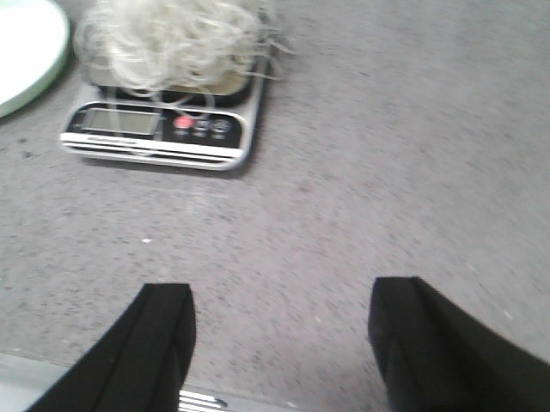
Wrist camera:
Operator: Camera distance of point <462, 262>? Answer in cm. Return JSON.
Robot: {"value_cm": 28}
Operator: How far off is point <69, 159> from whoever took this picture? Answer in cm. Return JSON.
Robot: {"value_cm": 34}
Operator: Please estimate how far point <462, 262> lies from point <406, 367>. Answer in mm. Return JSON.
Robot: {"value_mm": 227}
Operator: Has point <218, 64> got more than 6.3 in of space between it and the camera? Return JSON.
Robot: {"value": true}
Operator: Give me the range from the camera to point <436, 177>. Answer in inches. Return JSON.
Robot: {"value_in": 13}
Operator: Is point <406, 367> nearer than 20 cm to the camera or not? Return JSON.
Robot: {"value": true}
